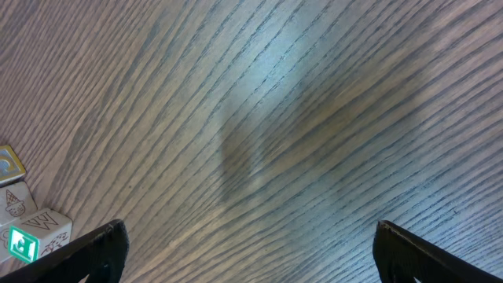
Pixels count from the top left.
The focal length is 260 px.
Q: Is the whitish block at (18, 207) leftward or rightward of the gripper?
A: From what I can see, left.
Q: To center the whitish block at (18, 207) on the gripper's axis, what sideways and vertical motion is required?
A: Move 20.6 centimeters to the left and 7.7 centimeters down.
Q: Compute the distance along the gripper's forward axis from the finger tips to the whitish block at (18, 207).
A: Estimated 10.7 centimeters.
